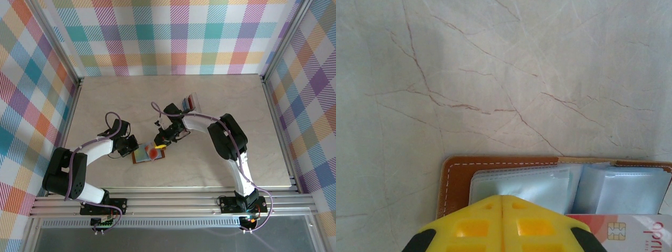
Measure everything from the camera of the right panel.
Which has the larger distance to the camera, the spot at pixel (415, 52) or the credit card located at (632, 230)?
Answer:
the credit card located at (632, 230)
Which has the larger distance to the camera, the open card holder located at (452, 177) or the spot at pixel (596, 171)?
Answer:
the spot at pixel (596, 171)
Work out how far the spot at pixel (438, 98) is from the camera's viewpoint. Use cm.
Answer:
7.7 cm
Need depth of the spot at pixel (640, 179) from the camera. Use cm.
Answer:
12.3 cm
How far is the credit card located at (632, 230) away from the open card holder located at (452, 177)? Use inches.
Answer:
3.6 in
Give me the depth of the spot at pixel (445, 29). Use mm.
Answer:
72 mm
